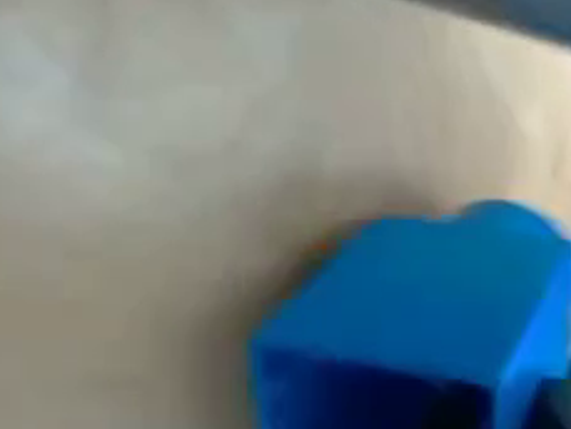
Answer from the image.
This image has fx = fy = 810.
Input: depth of the small blue brick at (420, 360)
Output: roughly 9.5 cm
Input: What's the camera depth reading for the surface at (123, 295)?
Output: roughly 10.1 cm
Input: Work out how far the surface at (140, 153) is from the camera's viewpoint.
Output: roughly 9.7 cm
Input: In terms of depth, which comes first from the camera: the surface at (437, 21) or the surface at (81, 327)?
Output: the surface at (81, 327)
